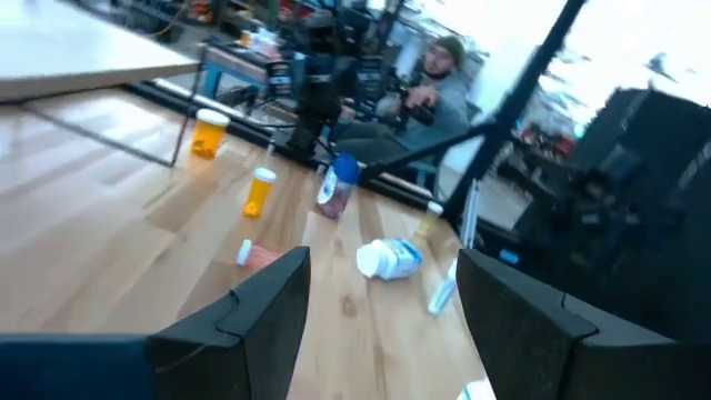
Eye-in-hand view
Camera-to-point (402, 271) range?
a) 77.9 cm b) 126.2 cm c) 48.1 cm
c
What's the range from the camera to point (111, 45)?
a) 69.0 cm b) 48.9 cm c) 24.6 cm d) 34.7 cm
d
Depth of point (244, 290) from the viewer?
a) 15.7 cm b) 3.6 cm c) 7.5 cm
c
Give me the range from the camera to point (316, 179).
a) 69.6 cm b) 33.3 cm c) 48.2 cm d) 100.6 cm
a
Quick check: how far is point (402, 271) from point (244, 290)?
a) 42.1 cm b) 79.1 cm c) 148.6 cm
a
Compare the depth of point (490, 316) and point (91, 165); which is closer to the camera?
a) point (490, 316) b) point (91, 165)
a
Tell me how far into the scene point (360, 270) sits, measured from the camera.
a) 47.0 cm b) 99.7 cm
a
Estimate, in the real 3D scene, the distance from point (111, 45) to point (490, 316).
a) 10.7 cm b) 41.8 cm c) 21.2 cm
b
